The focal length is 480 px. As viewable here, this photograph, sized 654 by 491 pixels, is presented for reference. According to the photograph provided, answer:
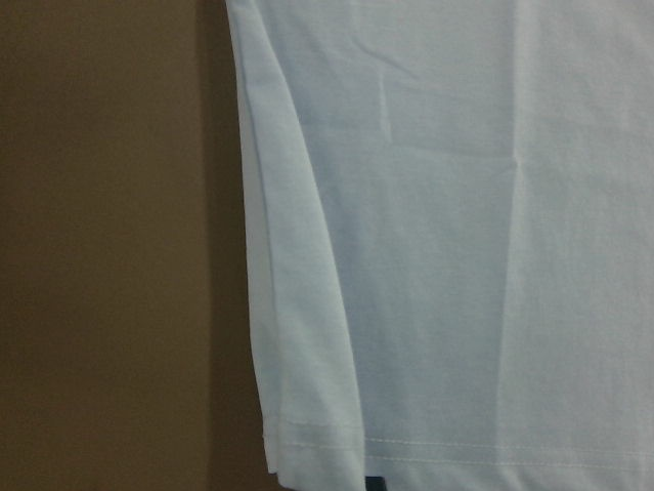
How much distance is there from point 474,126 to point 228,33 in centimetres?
10.9

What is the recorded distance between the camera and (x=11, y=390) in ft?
0.525

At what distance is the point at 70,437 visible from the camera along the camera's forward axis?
16.2 cm

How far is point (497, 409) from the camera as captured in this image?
19.3 cm

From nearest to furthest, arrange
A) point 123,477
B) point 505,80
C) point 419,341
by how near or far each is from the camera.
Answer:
point 123,477 < point 419,341 < point 505,80

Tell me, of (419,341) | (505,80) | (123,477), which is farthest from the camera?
(505,80)

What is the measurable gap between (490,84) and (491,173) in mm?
40

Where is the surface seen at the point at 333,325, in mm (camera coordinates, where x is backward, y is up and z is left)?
(-171, -29, -2)

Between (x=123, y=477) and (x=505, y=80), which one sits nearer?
(x=123, y=477)

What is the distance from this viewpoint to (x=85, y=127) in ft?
0.573

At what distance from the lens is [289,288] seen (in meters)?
0.171

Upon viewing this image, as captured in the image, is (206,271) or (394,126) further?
(394,126)

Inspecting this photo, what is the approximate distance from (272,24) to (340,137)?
0.053m

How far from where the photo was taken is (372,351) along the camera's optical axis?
18.5 centimetres

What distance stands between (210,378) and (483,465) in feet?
0.371

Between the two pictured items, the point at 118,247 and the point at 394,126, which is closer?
the point at 118,247

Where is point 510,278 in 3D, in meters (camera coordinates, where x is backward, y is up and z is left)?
(-0.201, -0.014, -0.077)

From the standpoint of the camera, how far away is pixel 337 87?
0.196 meters

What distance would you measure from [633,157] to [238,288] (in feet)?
0.619

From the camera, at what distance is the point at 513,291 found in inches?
7.89

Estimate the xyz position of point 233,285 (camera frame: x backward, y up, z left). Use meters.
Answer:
(-0.178, -0.015, 0.035)

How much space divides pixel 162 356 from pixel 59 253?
0.167 feet

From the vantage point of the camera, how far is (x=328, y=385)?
16.3 centimetres
